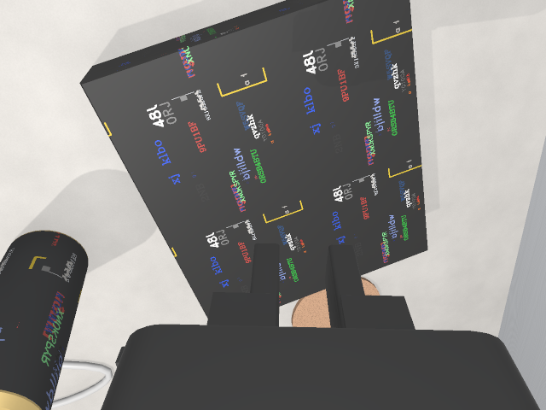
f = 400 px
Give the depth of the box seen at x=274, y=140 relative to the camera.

About 239 millimetres from the camera.

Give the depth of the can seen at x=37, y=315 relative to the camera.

About 217 millimetres from the camera.

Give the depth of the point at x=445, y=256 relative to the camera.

About 390 millimetres from the camera.

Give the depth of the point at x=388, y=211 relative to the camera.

About 287 millimetres from the camera.

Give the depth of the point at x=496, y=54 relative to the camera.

About 294 millimetres from the camera.

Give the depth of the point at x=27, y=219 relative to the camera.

About 275 millimetres from the camera.

